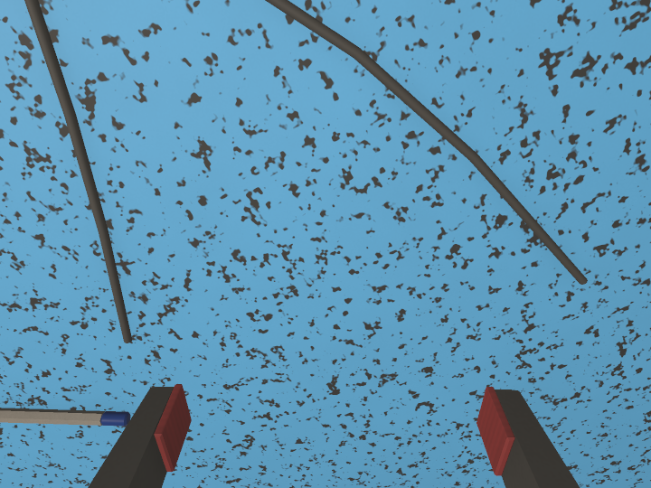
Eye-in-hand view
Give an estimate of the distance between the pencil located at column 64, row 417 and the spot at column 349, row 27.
around 0.241 meters
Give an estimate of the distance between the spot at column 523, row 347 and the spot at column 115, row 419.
around 0.223 meters
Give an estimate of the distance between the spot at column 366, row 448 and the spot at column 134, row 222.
around 0.190 meters
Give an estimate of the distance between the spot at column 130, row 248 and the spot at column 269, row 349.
around 0.083 meters
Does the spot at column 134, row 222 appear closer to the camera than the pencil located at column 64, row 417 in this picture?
yes
